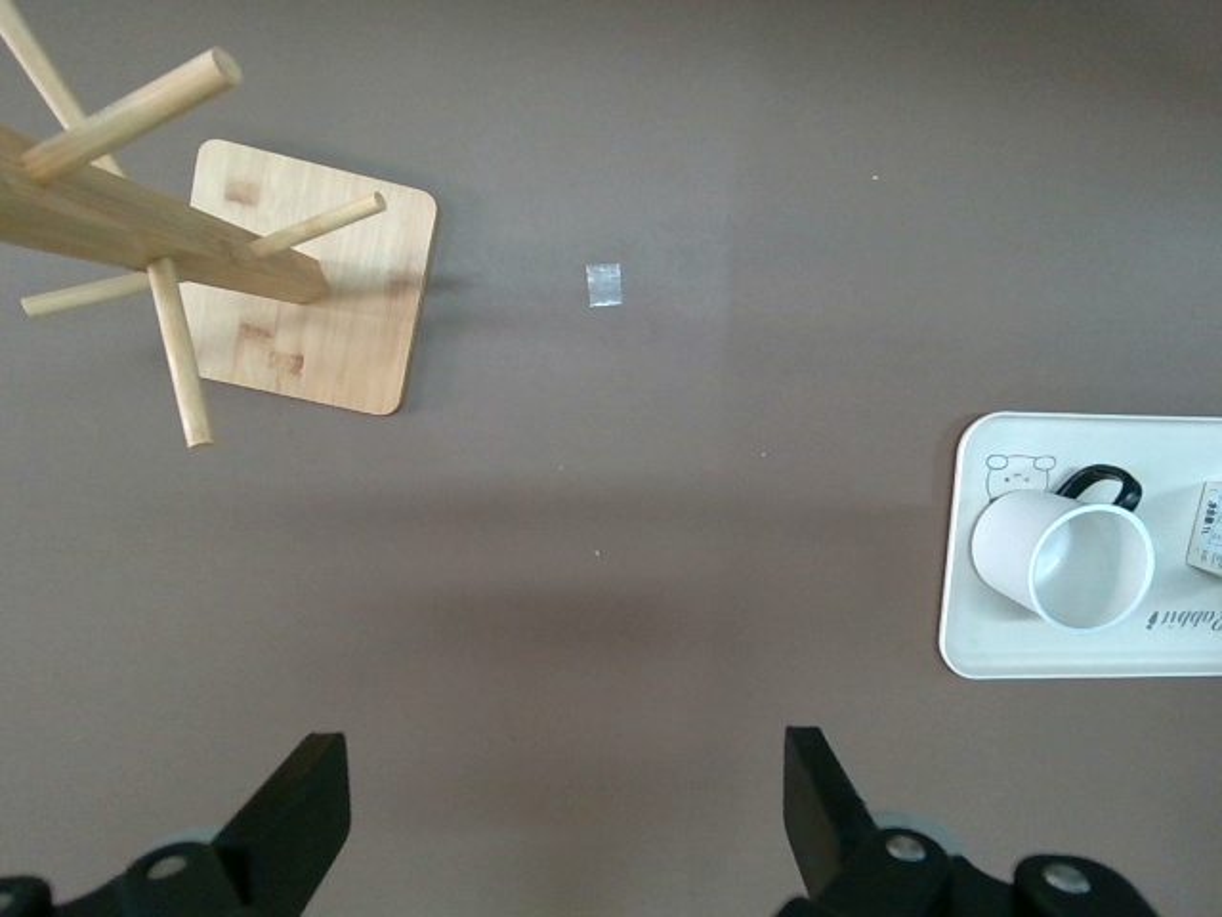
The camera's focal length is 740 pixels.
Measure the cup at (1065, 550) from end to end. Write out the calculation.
True size: about 10.4 cm
Edge pixels: (1046, 492), (1093, 632)
Size in pixels = sqrt((1093 - 1046)^2 + (632 - 492)^2) = 148 px
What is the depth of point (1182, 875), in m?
0.658
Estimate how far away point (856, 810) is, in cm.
11.7
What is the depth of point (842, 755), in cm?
60.8
